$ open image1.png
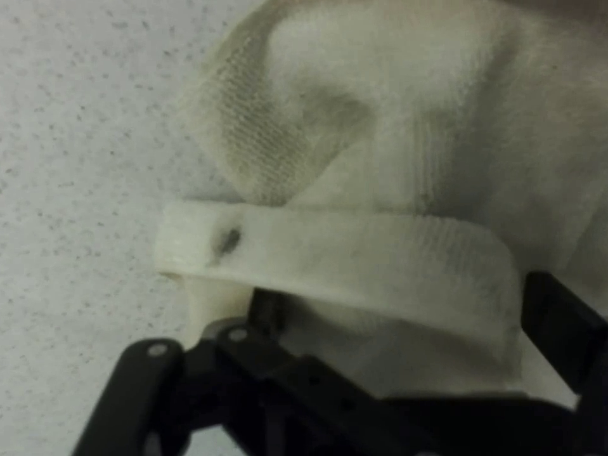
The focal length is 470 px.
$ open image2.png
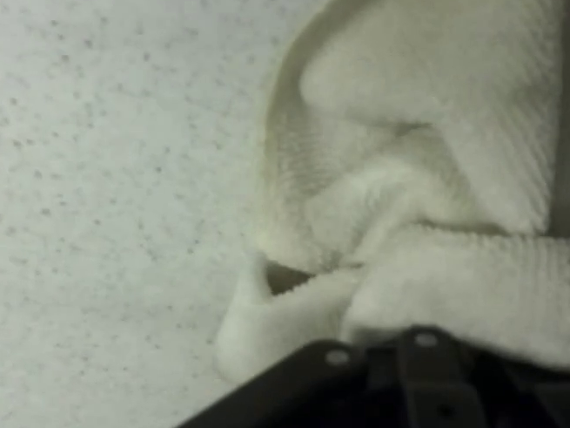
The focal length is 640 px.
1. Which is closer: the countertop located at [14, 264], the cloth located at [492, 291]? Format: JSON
{"estimate": "cloth"}
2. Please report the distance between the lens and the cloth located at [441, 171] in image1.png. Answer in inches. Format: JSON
{"estimate_in": 5.5}
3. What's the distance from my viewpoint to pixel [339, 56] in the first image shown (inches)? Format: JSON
{"estimate_in": 5.4}
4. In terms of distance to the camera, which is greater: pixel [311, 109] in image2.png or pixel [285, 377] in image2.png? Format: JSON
{"estimate": "pixel [311, 109] in image2.png"}
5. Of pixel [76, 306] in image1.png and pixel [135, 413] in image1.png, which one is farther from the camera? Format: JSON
{"estimate": "pixel [76, 306] in image1.png"}
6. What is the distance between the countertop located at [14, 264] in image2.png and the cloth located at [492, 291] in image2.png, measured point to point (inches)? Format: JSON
{"estimate_in": 5.8}
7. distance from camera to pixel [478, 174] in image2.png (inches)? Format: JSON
{"estimate_in": 5.5}
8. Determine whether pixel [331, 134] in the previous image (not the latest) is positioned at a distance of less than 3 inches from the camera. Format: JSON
{"estimate": false}
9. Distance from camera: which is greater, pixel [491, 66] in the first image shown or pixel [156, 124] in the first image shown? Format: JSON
{"estimate": "pixel [156, 124] in the first image shown"}
